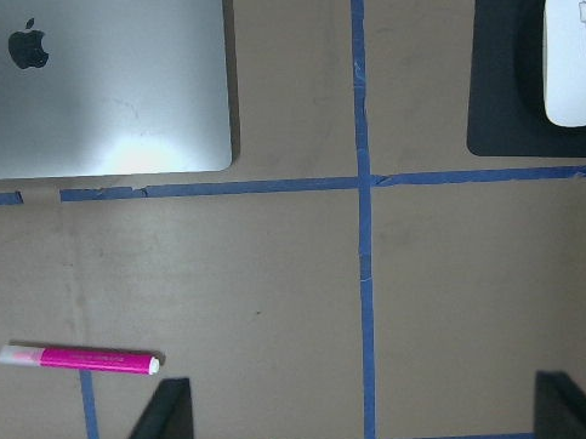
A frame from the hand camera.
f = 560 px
> tool tip to the mouse, distance please
approximately 359 mm
